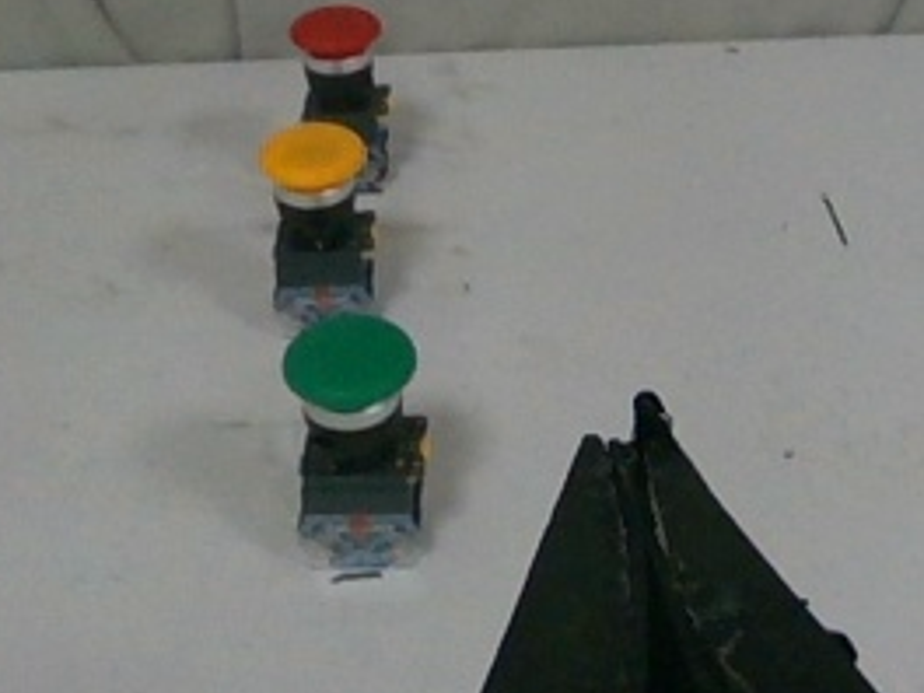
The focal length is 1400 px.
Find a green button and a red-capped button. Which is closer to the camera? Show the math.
Green button: pixel (351, 362), depth ~ 39.2 cm
Red-capped button: pixel (334, 29), depth ~ 57.2 cm
Compare the depths: 39.2 < 57.2
Closer: green button
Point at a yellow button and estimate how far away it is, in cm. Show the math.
Pixel: (320, 152)
Edge pixels: (260, 157), (365, 157)
Size in the image = 365 - 260 = 105 px
Real size ~ 3.7 cm
Depth = focal length * real size / size in the image = 1400 * 3.7 / 105 = 49.3 cm
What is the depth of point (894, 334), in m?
0.516
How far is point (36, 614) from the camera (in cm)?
41.5
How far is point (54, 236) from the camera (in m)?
0.580
